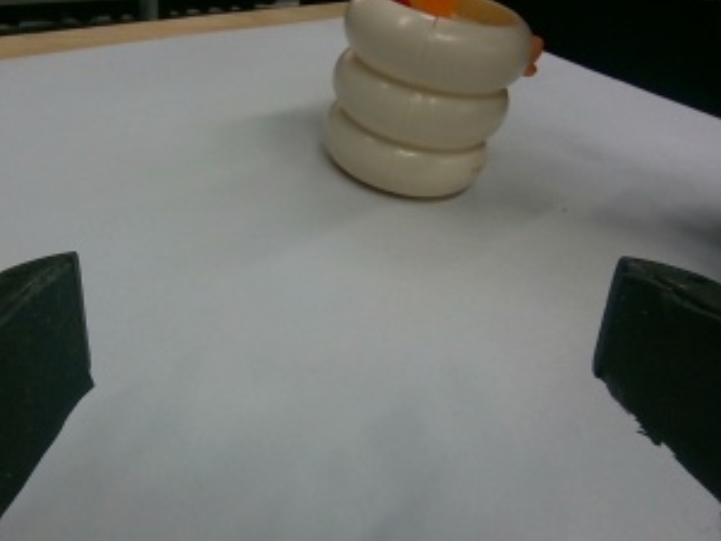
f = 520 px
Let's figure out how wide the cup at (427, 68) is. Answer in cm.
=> 9.8
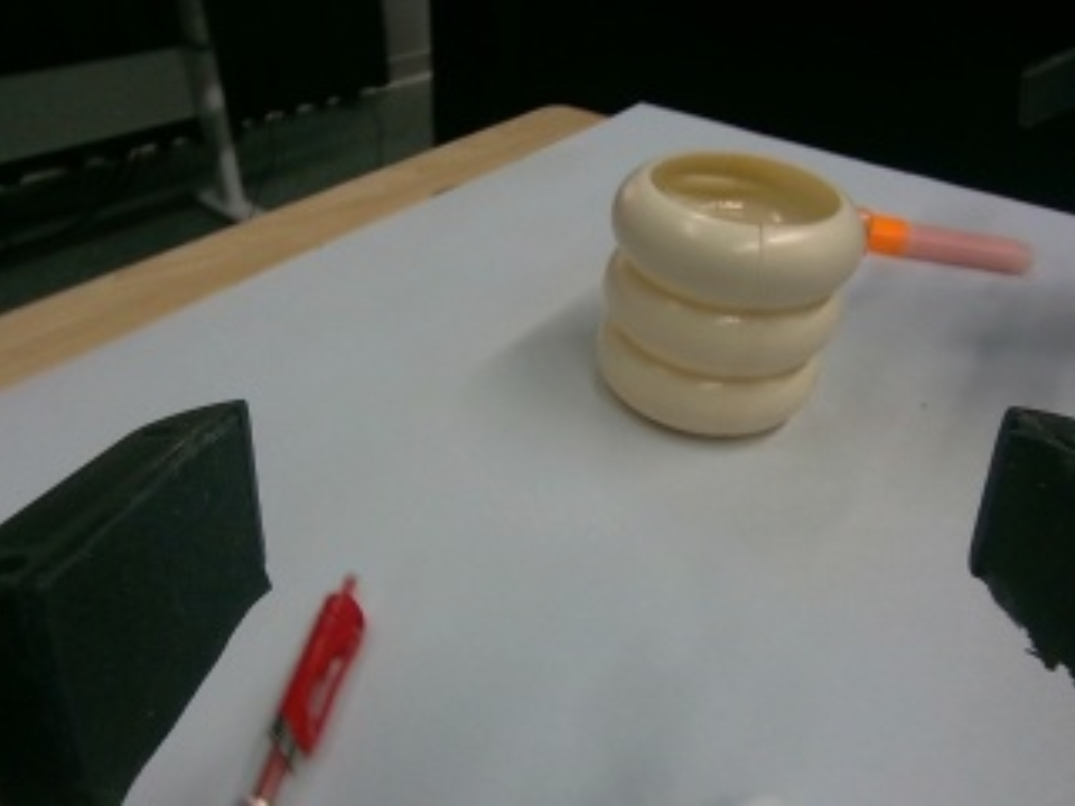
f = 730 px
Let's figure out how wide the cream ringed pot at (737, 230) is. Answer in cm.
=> 9.6
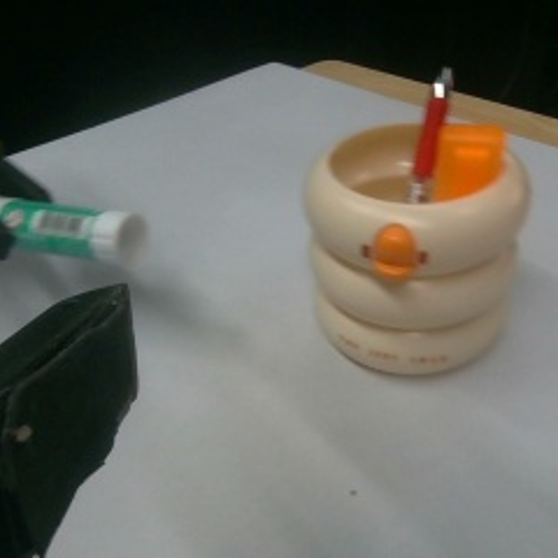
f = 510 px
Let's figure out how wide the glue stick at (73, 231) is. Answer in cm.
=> 2.2
